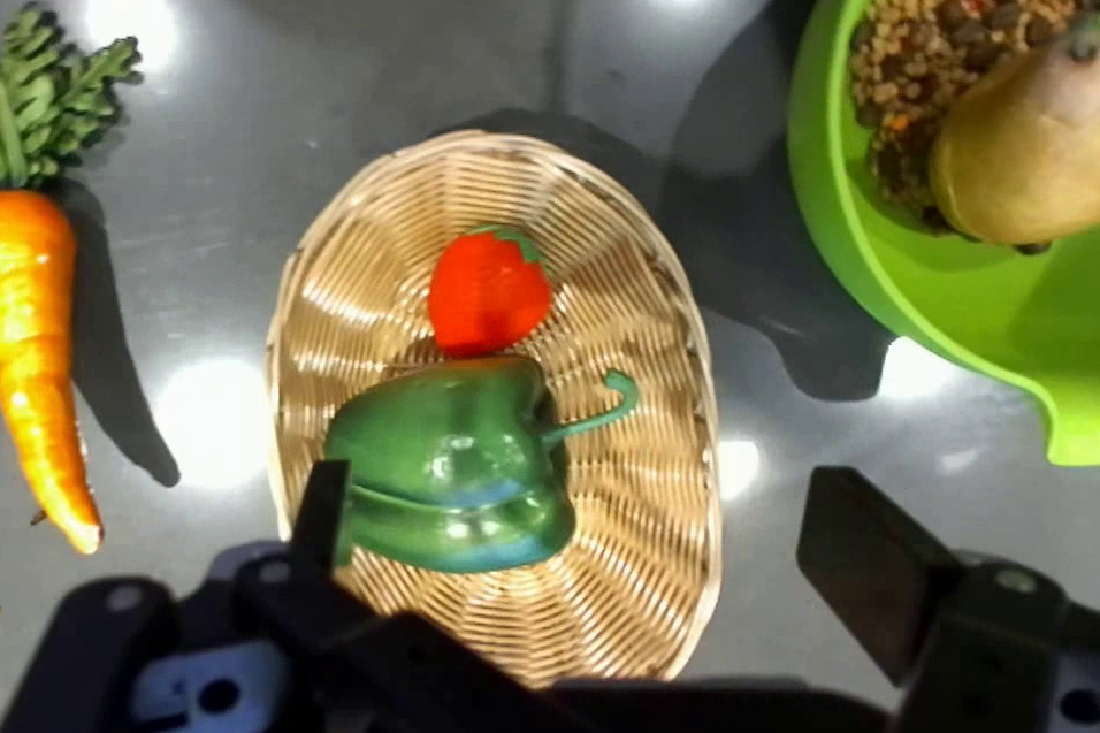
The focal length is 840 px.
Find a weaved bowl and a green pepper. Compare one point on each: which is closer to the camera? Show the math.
Weaved bowl: at (632, 511), depth ≈ 33.8 cm
Green pepper: at (450, 464), depth ≈ 26.7 cm
Depths: 26.7 < 33.8
Closer to the camera: green pepper
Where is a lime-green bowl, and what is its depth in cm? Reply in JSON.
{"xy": [977, 303], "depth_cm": 32.2}
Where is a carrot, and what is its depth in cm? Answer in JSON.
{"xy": [23, 303], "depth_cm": 31.1}
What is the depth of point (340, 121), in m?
0.34
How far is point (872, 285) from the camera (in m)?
0.26
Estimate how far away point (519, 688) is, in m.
0.09
